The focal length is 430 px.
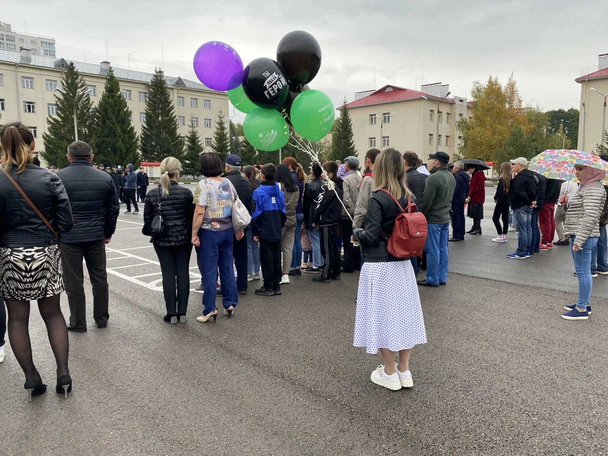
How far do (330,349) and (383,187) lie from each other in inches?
71.5

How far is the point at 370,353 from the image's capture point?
3.74m

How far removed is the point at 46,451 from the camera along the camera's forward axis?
111 inches

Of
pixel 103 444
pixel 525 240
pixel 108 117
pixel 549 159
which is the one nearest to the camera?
pixel 103 444

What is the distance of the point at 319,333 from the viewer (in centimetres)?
487

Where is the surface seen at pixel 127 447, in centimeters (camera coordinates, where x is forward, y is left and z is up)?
(286, 116, -144)

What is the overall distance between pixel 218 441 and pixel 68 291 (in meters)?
3.01

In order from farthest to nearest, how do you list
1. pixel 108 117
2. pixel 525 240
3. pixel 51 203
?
pixel 108 117 → pixel 525 240 → pixel 51 203

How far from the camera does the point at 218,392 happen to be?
3.57 m

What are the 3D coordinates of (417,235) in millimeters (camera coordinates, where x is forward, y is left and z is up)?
(3475, -910, -62)

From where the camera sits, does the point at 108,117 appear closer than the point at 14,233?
No

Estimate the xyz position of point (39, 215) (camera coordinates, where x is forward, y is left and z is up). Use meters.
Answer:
(3.42, 2.08, 0.10)

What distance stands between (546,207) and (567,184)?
0.73 metres

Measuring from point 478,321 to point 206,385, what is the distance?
10.9 ft

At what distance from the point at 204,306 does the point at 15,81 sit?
61455 millimetres

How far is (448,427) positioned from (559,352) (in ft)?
6.56

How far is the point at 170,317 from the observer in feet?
17.3

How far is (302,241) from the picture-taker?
834 cm

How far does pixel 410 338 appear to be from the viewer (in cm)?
359

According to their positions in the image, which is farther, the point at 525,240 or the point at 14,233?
the point at 525,240

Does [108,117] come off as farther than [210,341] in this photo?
Yes

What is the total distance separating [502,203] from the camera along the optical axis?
1115cm

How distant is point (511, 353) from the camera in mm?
4324
